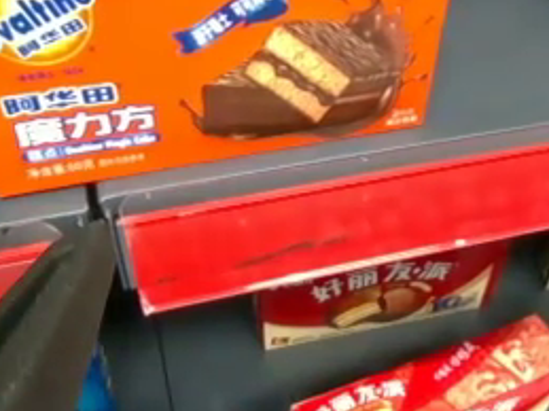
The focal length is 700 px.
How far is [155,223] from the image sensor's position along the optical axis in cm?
28.0

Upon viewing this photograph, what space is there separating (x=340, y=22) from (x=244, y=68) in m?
0.039

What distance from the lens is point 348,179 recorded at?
0.958 feet

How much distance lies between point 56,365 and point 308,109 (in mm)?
201

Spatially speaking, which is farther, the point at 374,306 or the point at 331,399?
the point at 374,306

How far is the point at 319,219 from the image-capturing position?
0.297m

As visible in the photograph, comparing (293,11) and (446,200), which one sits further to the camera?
(446,200)

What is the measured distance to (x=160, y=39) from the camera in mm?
251

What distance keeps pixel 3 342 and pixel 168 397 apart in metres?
0.609

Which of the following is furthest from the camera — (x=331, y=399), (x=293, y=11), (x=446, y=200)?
(x=331, y=399)

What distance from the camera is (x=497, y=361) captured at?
0.574m

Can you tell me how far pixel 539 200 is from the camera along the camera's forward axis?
1.045 feet

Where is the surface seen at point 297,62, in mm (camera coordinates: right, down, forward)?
(10, -54, 269)

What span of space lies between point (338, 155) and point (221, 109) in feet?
0.172

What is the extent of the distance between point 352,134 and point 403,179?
29mm

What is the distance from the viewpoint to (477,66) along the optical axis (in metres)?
0.336

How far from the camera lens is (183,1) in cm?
24.3

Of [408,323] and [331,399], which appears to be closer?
[331,399]

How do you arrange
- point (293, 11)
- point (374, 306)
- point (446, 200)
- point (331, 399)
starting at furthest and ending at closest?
point (374, 306) > point (331, 399) > point (446, 200) > point (293, 11)

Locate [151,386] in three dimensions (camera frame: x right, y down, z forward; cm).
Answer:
(-12.0, 18.0, 68.4)

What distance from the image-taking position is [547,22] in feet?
1.188

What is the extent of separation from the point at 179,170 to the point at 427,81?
0.109 meters

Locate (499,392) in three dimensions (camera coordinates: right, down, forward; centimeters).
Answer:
(18.8, 15.7, 55.4)
